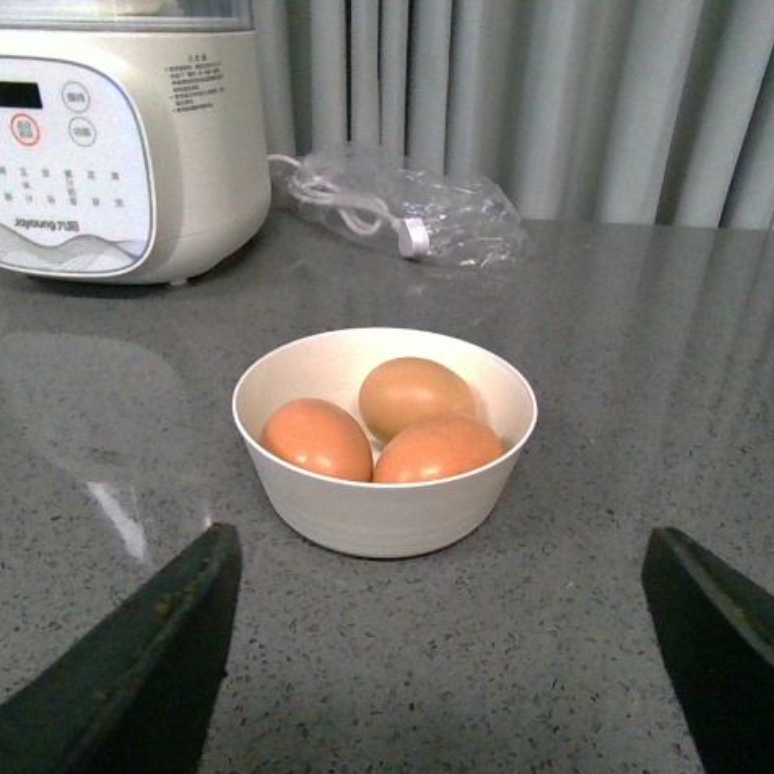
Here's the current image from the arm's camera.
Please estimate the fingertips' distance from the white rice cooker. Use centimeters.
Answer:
Distance from the claw tips to the white rice cooker is estimated at 38 cm.
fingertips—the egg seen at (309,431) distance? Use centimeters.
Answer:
The Euclidean distance from the gripper fingertips to the egg seen at (309,431) is 15 cm.
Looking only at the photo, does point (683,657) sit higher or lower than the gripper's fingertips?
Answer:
In the photo, point (683,657) appears lower than the gripper's fingertips.
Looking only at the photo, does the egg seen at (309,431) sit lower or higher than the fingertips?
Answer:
In the photo, the egg seen at (309,431) appears higher than the fingertips.
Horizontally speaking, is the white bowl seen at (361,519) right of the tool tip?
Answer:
no
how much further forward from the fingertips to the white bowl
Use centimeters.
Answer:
The fingertips would draw even with the white bowl after a forward move of 9 cm.
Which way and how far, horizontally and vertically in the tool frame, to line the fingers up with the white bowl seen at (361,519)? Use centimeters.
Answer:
The alignment correction needed for the white bowl seen at (361,519) in gripper coordinates is 1 cm left and 7 cm down.
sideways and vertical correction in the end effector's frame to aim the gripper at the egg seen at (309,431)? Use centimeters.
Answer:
In the gripper's frame, pointing the fingers straight at the egg seen at (309,431) calls for a shift of 3 cm left and 6 cm down.
